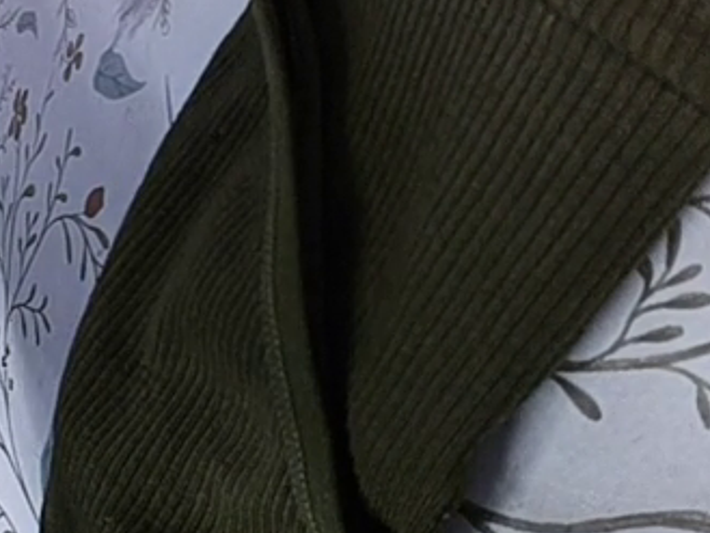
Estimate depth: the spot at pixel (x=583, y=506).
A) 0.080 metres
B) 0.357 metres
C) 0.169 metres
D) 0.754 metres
A
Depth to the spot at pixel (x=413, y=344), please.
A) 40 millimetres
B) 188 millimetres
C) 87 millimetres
C
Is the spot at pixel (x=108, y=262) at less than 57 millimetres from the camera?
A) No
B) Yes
A
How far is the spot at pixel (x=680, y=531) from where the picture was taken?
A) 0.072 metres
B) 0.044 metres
A
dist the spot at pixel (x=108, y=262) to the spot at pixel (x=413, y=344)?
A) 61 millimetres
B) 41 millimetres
A
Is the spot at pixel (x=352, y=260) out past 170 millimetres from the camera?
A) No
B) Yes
A
